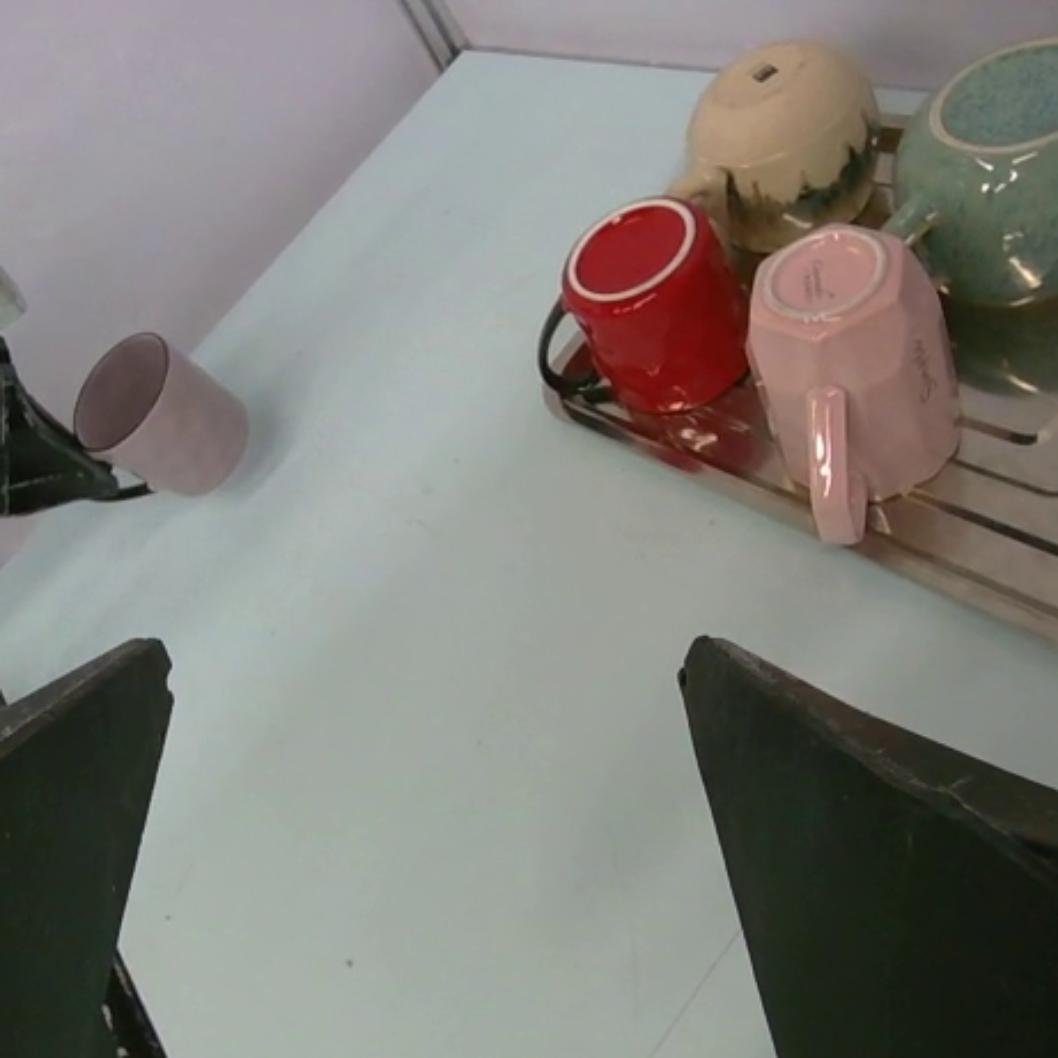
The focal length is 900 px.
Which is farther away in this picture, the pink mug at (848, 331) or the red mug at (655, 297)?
the red mug
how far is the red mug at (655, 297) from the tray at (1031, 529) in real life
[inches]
7.8 inches
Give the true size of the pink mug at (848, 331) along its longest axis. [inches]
4.9 inches
